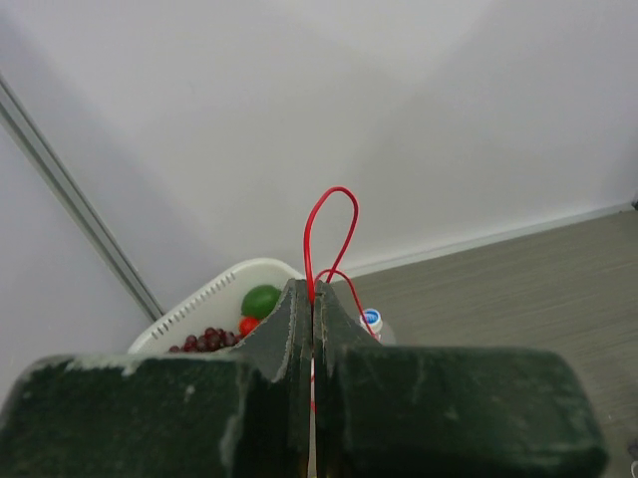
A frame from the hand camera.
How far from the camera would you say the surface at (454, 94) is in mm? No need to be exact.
694
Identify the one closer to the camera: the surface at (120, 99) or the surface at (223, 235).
surface at (120, 99)
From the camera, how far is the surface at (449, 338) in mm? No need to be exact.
745
